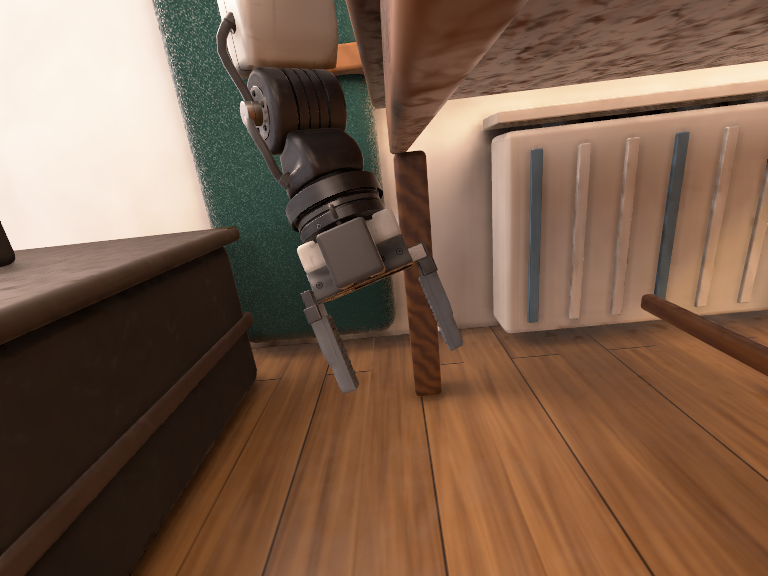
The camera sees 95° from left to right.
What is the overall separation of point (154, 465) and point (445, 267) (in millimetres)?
920

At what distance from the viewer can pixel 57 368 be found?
457mm

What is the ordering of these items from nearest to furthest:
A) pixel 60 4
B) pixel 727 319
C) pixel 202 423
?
1. pixel 202 423
2. pixel 60 4
3. pixel 727 319

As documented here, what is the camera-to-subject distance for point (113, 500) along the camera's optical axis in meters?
0.52

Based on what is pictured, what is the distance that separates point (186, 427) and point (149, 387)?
0.14 m

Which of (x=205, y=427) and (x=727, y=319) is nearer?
(x=205, y=427)

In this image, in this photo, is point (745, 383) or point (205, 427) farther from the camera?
point (745, 383)

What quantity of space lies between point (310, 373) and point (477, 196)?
30.11 inches

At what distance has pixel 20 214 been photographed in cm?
115.4

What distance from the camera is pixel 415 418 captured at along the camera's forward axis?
0.84 meters

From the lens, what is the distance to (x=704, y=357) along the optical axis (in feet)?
3.11

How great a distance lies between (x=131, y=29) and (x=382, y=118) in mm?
741

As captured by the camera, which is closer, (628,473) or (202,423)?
(628,473)

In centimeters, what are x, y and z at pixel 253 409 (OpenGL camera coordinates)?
(-35.1, -32.7, -94.6)

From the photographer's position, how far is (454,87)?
0.599 feet

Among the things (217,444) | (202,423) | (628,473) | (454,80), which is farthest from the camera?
(217,444)

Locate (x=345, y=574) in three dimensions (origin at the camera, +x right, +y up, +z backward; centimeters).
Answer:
(-5.8, -43.0, -52.7)

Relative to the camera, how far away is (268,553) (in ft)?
1.87

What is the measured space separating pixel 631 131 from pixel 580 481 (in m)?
0.84

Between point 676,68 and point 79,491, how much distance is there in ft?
4.11

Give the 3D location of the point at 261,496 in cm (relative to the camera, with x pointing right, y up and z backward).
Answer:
(-23.6, -40.1, -67.7)

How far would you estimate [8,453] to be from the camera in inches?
15.47

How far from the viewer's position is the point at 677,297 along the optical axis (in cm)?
103.3
